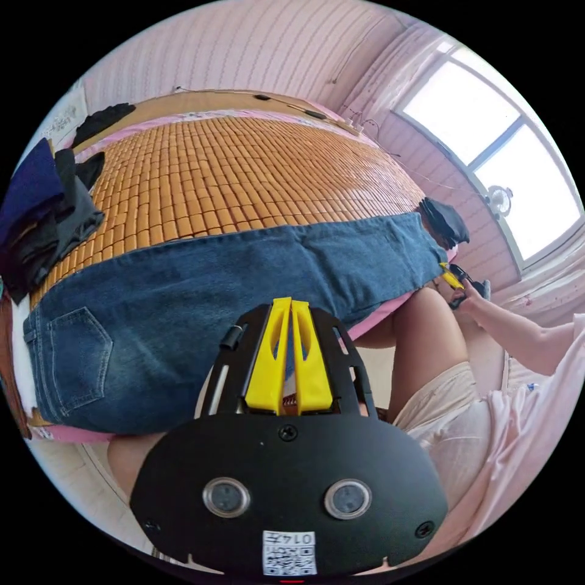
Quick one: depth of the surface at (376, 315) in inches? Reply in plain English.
Depth: 15.1 inches.

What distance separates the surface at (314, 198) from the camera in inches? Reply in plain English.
Estimated at 16.3 inches.

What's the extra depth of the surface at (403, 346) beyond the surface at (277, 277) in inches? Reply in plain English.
Approximately 5.2 inches.

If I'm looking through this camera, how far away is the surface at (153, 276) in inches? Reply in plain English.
The surface at (153, 276) sits about 8.1 inches away.

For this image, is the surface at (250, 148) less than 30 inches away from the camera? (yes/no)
yes

